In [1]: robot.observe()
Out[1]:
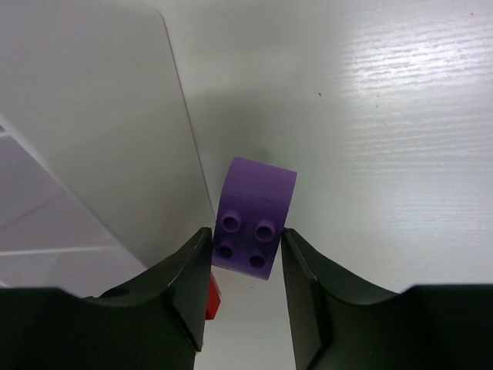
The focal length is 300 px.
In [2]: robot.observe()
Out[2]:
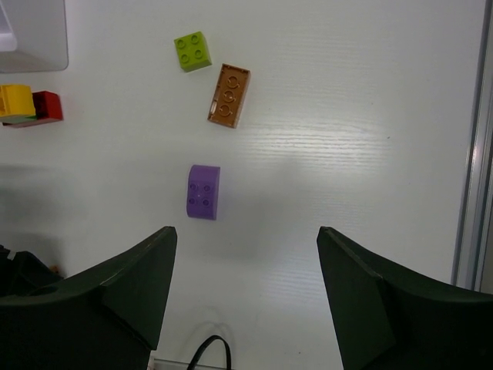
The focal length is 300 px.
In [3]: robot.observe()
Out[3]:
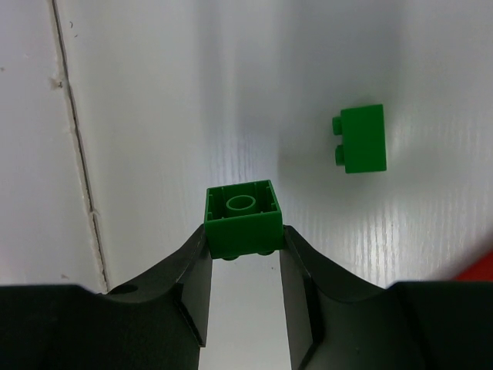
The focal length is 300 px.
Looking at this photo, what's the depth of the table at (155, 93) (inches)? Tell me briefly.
Somewhere near 8.1in.
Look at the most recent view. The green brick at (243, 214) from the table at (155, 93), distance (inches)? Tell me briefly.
About 4.8in.
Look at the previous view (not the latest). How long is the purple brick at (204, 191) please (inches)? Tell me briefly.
Estimated 2.3in.
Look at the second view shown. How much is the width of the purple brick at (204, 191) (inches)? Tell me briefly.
Somewhere near 1.4in.
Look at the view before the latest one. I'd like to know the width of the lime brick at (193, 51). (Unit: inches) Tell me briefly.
The lime brick at (193, 51): about 1.3in.
